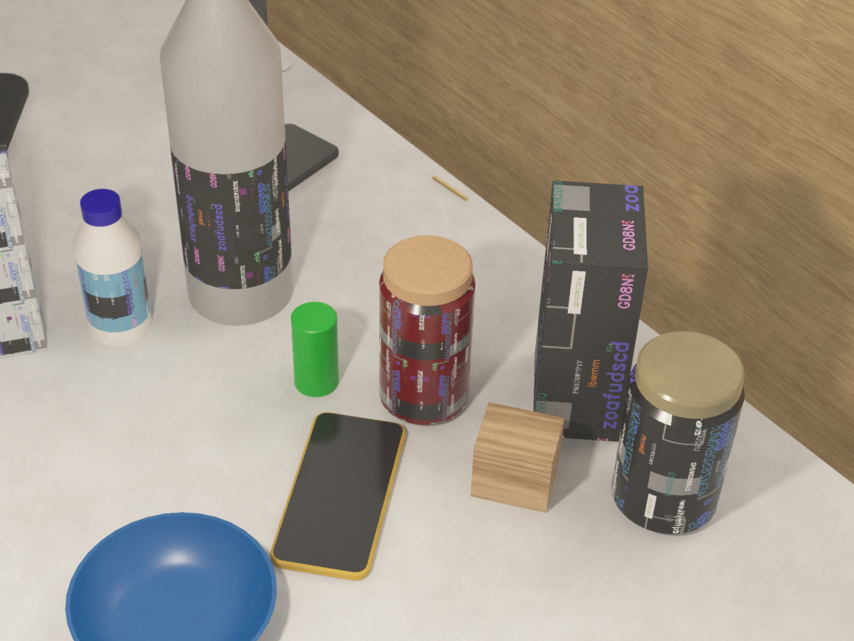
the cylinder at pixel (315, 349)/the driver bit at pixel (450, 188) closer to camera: cylinder
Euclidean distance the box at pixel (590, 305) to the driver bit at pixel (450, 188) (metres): 0.342
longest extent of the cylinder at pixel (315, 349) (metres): 0.077
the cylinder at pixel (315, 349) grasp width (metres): 0.034
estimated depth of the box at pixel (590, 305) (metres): 1.016
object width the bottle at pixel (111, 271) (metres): 0.050
